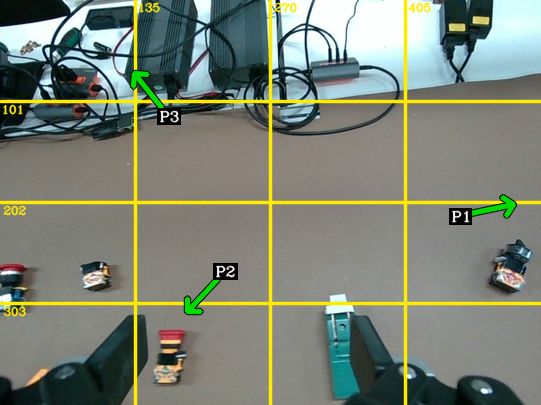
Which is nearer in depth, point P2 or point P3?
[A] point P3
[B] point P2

B

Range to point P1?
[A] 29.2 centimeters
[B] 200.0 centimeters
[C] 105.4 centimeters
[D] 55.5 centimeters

D

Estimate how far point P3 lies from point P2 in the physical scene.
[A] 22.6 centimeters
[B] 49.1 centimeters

B

